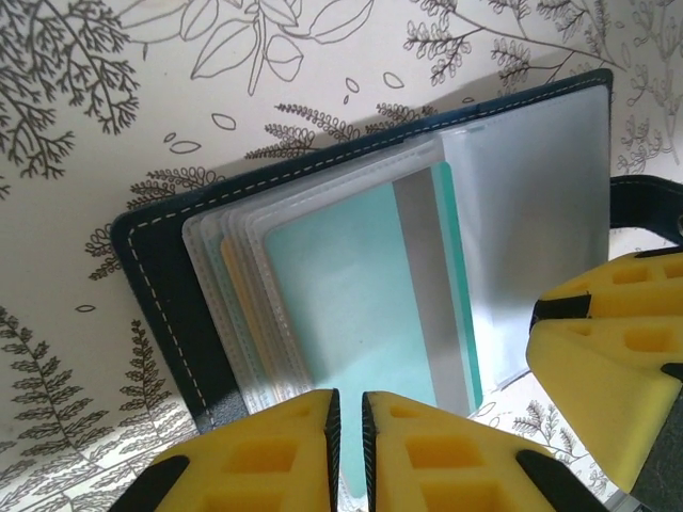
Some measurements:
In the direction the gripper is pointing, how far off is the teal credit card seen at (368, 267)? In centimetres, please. Roughly 2.3 cm ahead of the tips.
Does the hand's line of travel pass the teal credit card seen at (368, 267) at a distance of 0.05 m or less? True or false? True
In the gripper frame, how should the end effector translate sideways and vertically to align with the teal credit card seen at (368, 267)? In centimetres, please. Move the gripper 0.4 cm to the right and 2.4 cm up.
